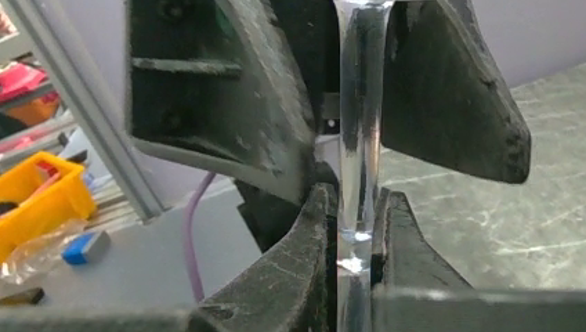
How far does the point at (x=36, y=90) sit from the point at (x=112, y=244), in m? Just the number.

1.049

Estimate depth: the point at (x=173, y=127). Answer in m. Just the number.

0.175

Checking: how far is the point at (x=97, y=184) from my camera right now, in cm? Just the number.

104.8

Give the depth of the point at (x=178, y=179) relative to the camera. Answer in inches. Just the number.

34.5

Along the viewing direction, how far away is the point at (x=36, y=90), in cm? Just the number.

176.0

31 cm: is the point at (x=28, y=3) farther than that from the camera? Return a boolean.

True

